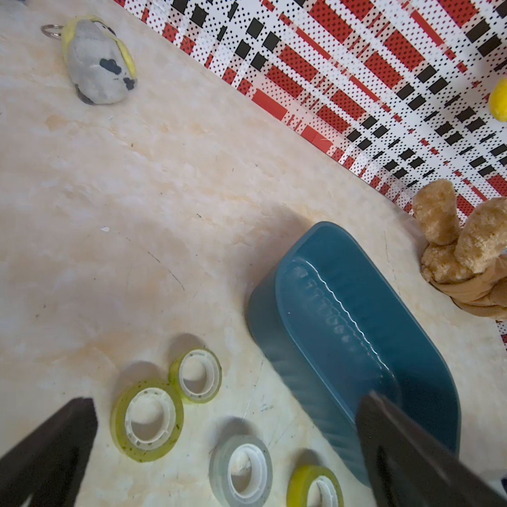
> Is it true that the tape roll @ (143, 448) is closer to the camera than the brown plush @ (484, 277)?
yes
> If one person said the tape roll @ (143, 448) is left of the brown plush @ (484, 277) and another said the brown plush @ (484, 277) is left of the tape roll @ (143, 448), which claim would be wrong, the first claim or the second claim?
the second claim
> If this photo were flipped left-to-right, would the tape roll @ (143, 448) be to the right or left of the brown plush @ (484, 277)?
right
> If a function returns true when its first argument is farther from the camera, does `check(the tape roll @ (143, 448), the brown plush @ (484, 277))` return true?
no
